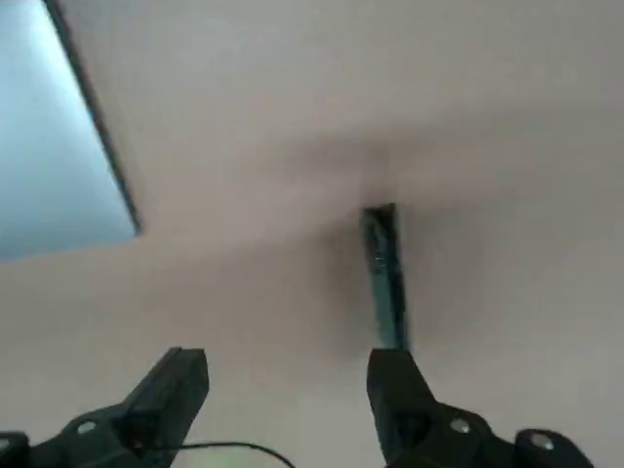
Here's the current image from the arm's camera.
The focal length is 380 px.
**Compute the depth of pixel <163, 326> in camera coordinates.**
It's 40.6 cm away.

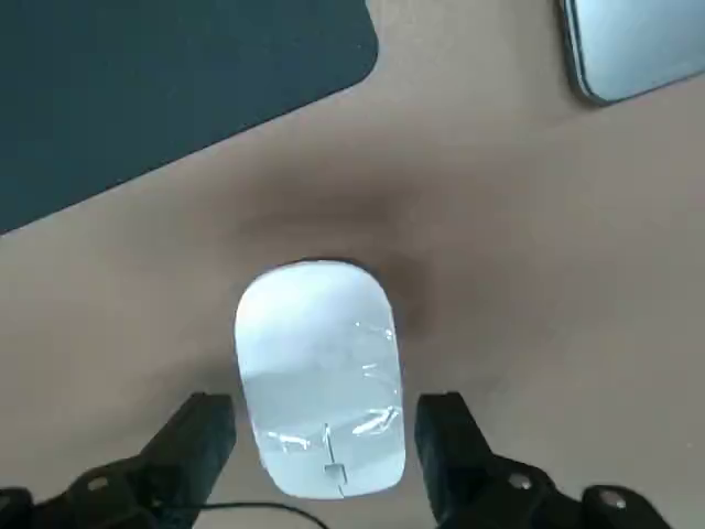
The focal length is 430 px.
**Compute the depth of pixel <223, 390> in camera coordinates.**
It's 17.9 cm away.

